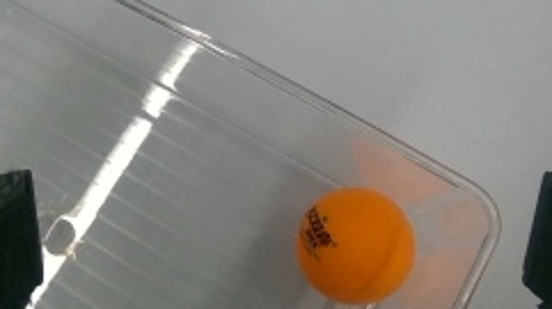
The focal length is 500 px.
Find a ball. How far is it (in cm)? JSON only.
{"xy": [358, 246], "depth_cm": 15.9}
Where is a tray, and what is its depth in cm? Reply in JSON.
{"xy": [131, 28], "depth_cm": 23.1}
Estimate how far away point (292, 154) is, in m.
0.212
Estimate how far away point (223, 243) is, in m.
0.207
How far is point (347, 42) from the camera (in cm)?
22.1
